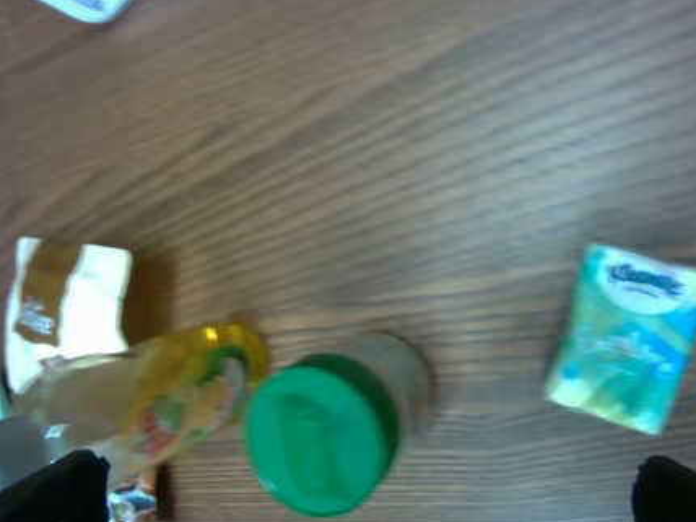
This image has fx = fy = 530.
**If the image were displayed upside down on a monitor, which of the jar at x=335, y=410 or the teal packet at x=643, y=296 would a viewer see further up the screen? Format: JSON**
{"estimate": "the jar"}

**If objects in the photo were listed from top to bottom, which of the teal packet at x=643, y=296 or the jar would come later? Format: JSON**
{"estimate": "the jar"}

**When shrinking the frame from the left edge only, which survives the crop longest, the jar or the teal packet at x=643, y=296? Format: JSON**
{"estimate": "the teal packet"}

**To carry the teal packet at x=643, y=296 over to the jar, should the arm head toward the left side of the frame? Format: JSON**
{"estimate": "yes"}

